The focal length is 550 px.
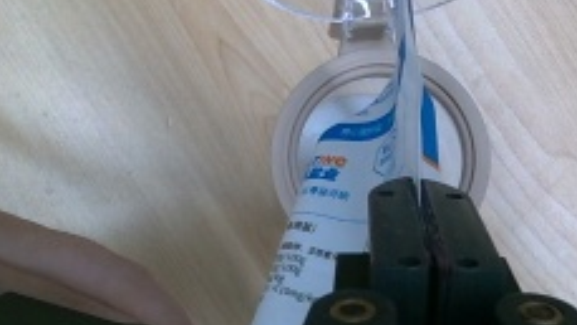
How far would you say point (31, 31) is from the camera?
0.986ft

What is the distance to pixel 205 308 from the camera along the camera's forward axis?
0.281 meters

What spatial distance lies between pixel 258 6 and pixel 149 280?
17.2 centimetres

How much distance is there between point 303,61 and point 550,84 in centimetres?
13.4

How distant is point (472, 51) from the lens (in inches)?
11.40

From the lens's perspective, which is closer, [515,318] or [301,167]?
[515,318]

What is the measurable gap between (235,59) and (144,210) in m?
0.090

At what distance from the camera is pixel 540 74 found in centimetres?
28.7

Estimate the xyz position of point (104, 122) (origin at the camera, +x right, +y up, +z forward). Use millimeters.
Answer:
(-90, 19, 294)

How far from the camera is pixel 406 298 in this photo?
7.8 centimetres

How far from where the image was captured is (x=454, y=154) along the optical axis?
19.6cm

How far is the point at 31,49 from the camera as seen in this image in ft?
0.982

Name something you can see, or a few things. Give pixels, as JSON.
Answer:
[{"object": "beige ring", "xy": [467, 132]}, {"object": "tube", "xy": [406, 56]}]

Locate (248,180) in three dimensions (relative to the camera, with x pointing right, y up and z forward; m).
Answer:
(-0.019, -0.009, 0.287)

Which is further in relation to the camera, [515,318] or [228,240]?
[228,240]

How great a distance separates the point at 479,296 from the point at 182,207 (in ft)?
0.740

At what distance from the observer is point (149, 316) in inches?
6.60

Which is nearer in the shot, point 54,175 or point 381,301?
point 381,301
